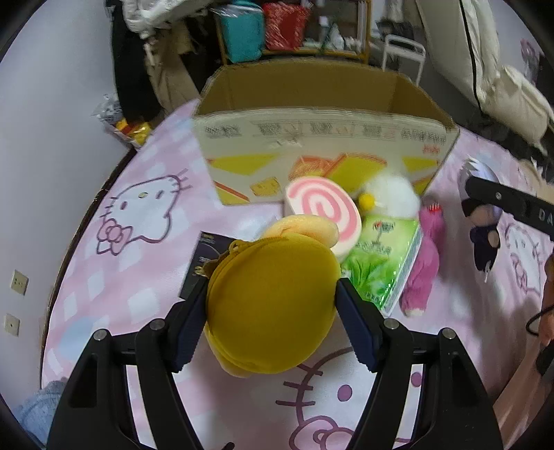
| d_depth(pixel (234, 97), pixel (241, 124)) (centimeters) | 10.5 |
| distance from camera to pixel (139, 221) (centimeters) | 23.9 |
| pixel (389, 101) range from camera (centimeters) | 24.0 |
| pixel (396, 316) distance from viewpoint (centimeters) | 15.8 |
| pixel (291, 92) depth (from camera) (centimeters) | 24.5 |
| pixel (121, 172) depth (from camera) (centimeters) | 96.5 |
| distance from pixel (234, 97) to pixel (396, 316) (centimeters) | 31.7 |
